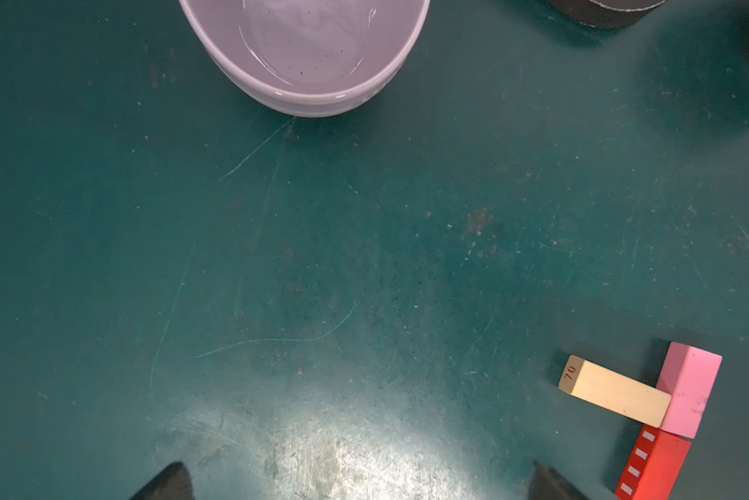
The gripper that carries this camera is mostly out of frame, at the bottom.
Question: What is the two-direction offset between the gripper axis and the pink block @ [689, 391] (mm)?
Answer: Right by 232 mm, down by 79 mm.

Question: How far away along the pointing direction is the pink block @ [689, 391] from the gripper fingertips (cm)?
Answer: 12.6 cm.

